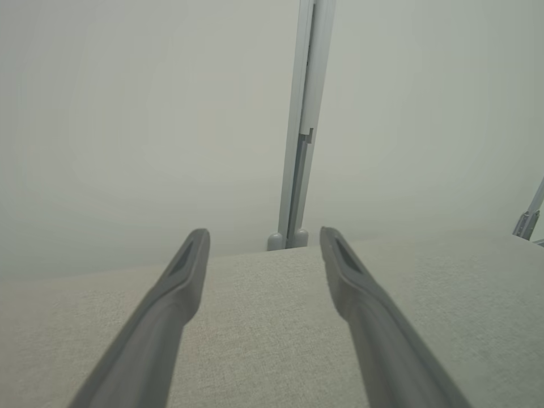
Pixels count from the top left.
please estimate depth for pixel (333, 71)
~612 mm

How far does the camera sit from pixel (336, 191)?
~742 mm

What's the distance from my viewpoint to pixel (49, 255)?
~548 mm

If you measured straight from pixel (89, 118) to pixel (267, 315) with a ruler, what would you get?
~467 mm

